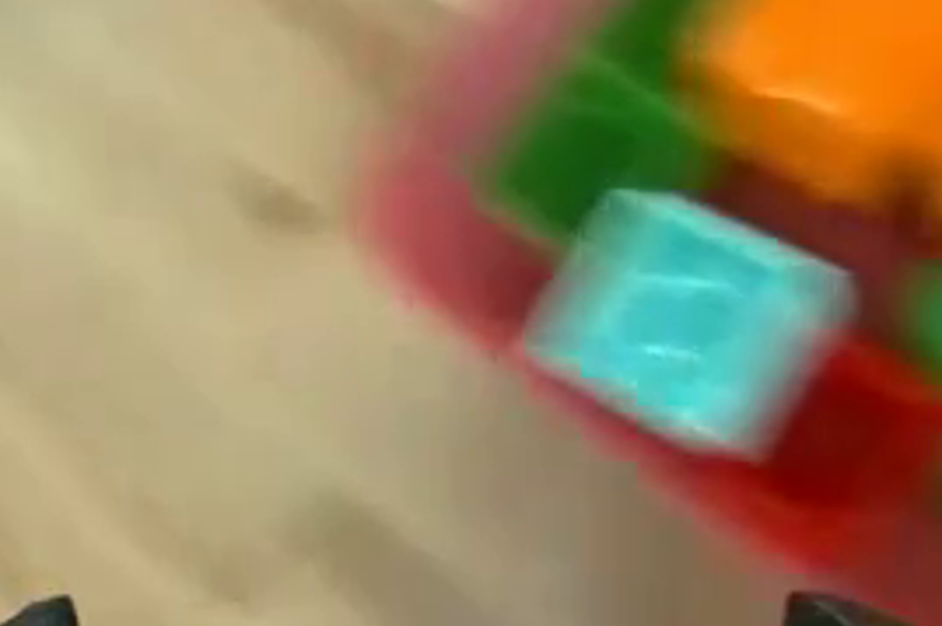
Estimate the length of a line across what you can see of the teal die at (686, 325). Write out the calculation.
Physical size ≈ 3.4 cm
Opposite edges: (636, 419), (741, 226)
Apparent size = √((741 - 636)² + (419 - 226)²) = 220 px
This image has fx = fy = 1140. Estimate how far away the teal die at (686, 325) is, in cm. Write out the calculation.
Depth = focal length × physical size / apparent size = 1140 × 3.4 / 220 = 17.6 cm
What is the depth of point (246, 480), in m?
0.27
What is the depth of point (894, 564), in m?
0.22
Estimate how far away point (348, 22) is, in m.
0.27
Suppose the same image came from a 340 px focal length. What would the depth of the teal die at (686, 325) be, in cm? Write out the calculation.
Depth = focal length × physical size / apparent size = 340 × 3.4 / 220 = 5.3 cm
